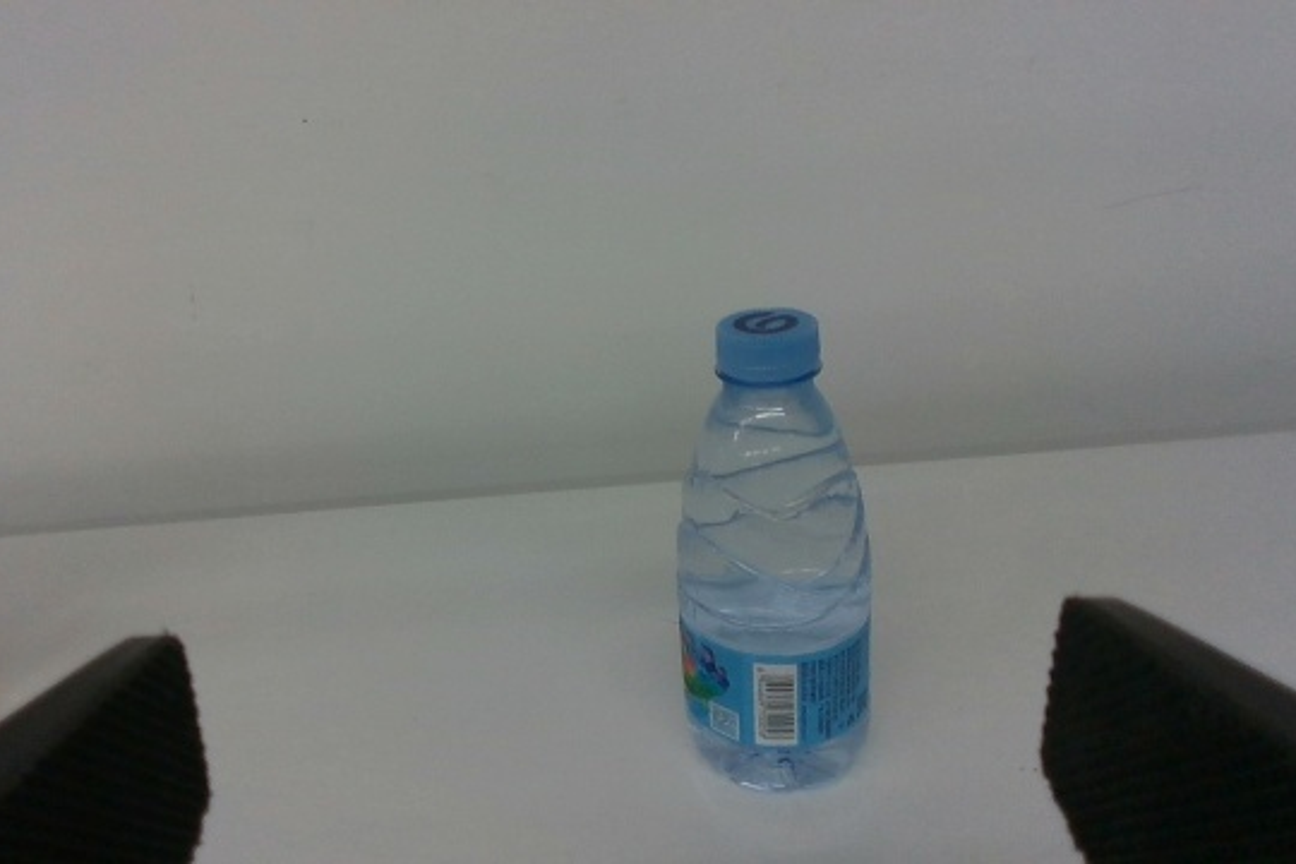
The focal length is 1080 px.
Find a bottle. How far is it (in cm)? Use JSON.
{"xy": [774, 572], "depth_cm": 33.2}
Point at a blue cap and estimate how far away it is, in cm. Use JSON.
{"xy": [769, 337], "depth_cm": 31.1}
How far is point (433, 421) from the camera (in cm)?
64.9
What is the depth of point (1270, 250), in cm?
60.2
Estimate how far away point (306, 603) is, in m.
0.52
